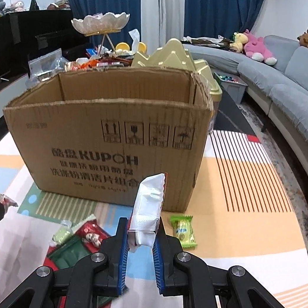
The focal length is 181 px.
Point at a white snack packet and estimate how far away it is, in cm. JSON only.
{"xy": [147, 209], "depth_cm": 9.8}
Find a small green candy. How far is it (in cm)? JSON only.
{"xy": [183, 231], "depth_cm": 20.5}
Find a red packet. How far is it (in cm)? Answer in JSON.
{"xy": [90, 232], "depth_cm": 20.2}
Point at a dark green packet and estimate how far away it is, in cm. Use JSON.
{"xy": [68, 255], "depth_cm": 18.9}
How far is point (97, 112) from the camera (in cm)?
14.5
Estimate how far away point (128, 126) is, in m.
0.15
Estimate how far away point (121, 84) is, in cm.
26.2
